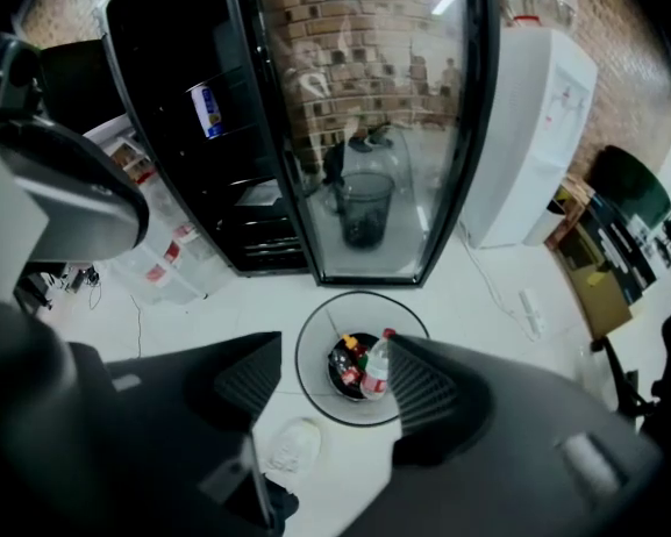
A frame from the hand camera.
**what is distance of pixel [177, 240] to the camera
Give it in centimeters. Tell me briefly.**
Roughly 63.0 centimetres.

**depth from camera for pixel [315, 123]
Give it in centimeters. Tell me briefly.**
Around 24.1 centimetres.

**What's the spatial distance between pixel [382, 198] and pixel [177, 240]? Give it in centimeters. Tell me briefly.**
approx 87.1 centimetres

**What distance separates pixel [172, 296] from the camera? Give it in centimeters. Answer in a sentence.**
It's about 62.5 centimetres away.

